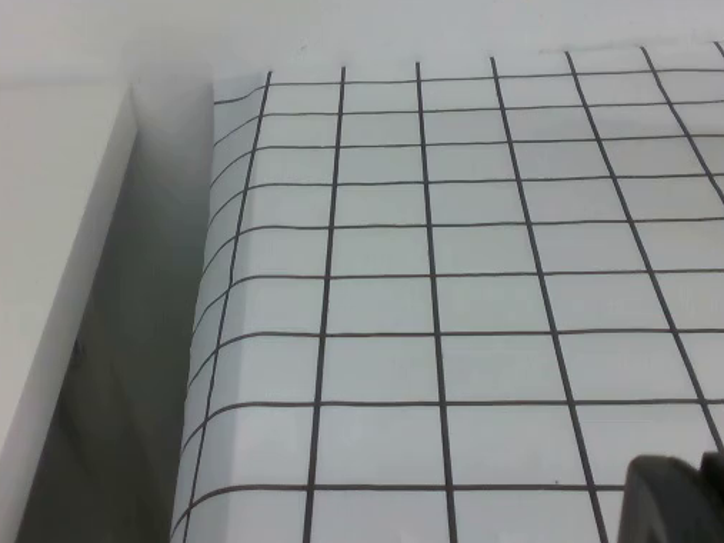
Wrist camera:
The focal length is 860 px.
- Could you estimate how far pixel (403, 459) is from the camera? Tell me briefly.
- Pixel (403, 459) lies at roughly 310 millimetres from the camera.
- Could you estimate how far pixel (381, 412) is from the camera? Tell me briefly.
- Pixel (381, 412) lies at roughly 328 millimetres from the camera.
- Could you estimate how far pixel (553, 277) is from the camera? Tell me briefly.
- Pixel (553, 277) lies at roughly 387 millimetres from the camera.
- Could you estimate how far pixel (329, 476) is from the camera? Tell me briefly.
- Pixel (329, 476) lies at roughly 305 millimetres from the camera.
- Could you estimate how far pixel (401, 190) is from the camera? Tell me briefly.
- Pixel (401, 190) lies at roughly 447 millimetres from the camera.
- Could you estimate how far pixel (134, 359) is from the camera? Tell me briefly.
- Pixel (134, 359) lies at roughly 697 millimetres from the camera.
